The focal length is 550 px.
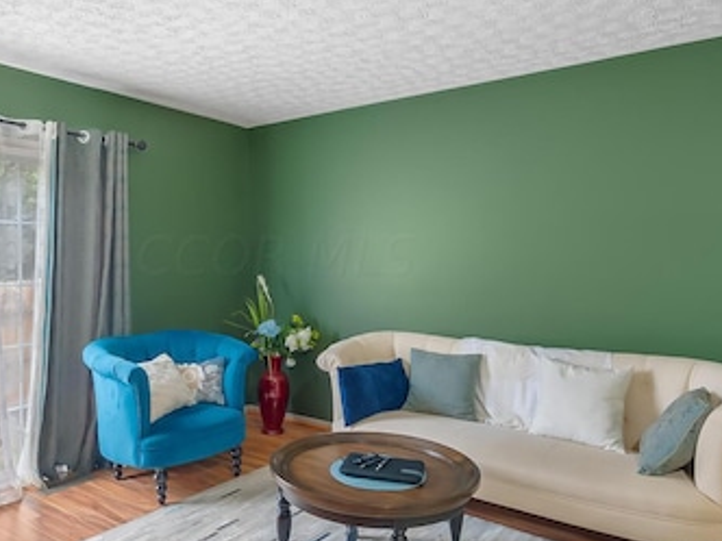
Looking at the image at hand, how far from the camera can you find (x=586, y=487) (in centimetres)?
266

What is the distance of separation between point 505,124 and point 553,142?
332 millimetres

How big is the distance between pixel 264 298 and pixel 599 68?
2.96 m

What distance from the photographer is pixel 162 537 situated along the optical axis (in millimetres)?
2685

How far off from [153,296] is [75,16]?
83.4 inches

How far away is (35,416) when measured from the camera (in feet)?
10.3

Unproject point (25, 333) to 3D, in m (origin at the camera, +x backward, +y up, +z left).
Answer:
(-3.15, -0.39, 2.10)

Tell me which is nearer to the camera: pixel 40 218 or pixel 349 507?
pixel 349 507

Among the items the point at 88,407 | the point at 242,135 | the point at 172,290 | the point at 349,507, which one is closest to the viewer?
the point at 349,507

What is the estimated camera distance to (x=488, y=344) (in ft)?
12.1

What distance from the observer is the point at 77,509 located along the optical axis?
2939 millimetres

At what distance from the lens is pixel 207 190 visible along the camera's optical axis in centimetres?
450

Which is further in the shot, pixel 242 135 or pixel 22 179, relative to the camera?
pixel 242 135

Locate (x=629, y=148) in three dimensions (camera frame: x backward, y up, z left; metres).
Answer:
(-3.51, 0.72, -1.52)

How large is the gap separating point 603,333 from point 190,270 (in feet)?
9.64

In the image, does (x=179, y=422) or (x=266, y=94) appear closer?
(x=179, y=422)

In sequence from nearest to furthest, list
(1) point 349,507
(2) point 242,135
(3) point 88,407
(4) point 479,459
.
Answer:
(1) point 349,507, (4) point 479,459, (3) point 88,407, (2) point 242,135

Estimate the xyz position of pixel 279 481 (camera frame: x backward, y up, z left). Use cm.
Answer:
(-227, -87, 36)

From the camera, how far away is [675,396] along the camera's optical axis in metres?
3.18

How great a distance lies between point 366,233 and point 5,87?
8.87 ft

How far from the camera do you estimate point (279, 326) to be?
14.8 feet

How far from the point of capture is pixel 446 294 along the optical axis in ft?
13.5

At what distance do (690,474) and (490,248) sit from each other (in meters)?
1.69
